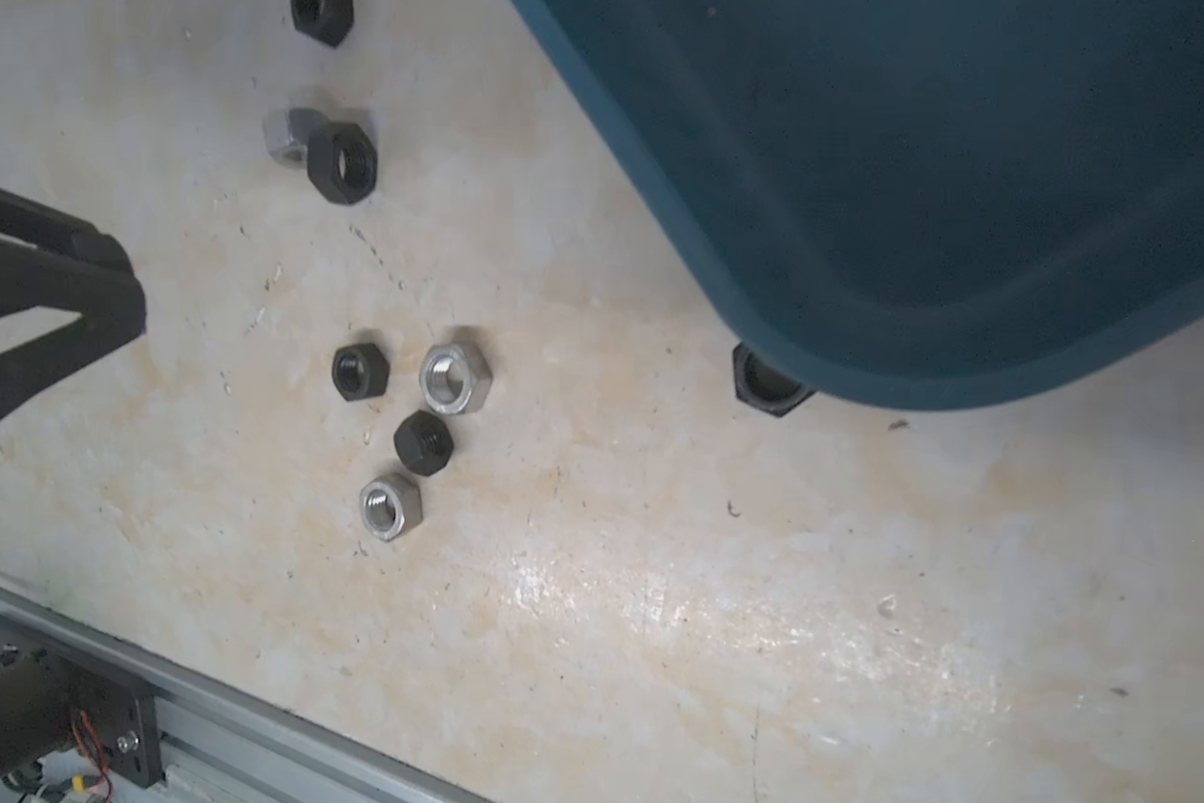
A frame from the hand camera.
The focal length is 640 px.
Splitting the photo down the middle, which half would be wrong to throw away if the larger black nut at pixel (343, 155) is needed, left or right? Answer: left
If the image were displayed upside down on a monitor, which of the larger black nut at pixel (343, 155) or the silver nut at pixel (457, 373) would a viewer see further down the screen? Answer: the larger black nut
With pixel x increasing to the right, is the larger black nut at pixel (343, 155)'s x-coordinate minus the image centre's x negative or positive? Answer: negative
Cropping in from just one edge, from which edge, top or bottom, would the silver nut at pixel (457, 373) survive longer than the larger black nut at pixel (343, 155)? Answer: top
